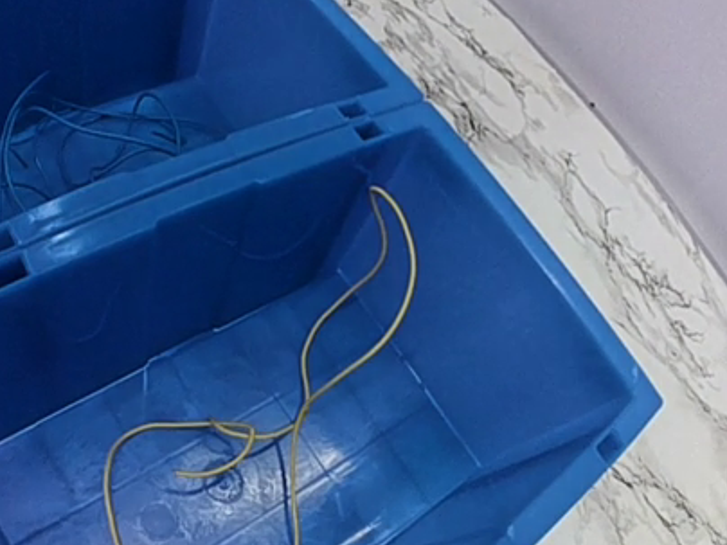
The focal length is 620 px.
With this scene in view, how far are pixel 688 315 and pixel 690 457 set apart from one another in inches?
4.41

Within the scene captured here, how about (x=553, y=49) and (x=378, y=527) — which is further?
(x=553, y=49)

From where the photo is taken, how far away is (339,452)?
10.78 inches

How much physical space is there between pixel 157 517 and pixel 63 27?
0.758ft

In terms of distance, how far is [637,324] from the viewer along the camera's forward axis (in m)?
0.391

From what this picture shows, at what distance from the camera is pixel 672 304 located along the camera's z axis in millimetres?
415

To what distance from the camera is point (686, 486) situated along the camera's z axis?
33.9 cm

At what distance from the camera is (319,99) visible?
0.924 ft

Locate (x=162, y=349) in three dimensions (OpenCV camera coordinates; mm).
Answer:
(-88, 34, 262)

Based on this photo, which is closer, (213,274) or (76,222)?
(76,222)

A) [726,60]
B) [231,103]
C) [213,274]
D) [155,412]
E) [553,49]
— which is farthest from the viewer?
[553,49]

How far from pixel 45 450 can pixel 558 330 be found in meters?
0.211

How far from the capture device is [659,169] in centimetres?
50.4

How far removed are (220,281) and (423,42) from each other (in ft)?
0.997

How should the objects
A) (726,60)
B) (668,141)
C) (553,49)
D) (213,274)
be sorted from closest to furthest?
(213,274) → (726,60) → (668,141) → (553,49)

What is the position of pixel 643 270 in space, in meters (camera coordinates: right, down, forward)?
(0.203, -0.002, 0.420)

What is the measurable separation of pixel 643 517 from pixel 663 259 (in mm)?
202

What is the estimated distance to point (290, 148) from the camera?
20.8 cm

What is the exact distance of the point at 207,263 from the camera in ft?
0.724

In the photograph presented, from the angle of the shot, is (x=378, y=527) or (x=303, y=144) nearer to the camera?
(x=303, y=144)

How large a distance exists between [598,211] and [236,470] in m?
0.317

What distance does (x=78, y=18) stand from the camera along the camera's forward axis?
0.866ft

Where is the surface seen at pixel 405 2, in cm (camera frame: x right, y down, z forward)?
(3.6, -22.4, 48.3)
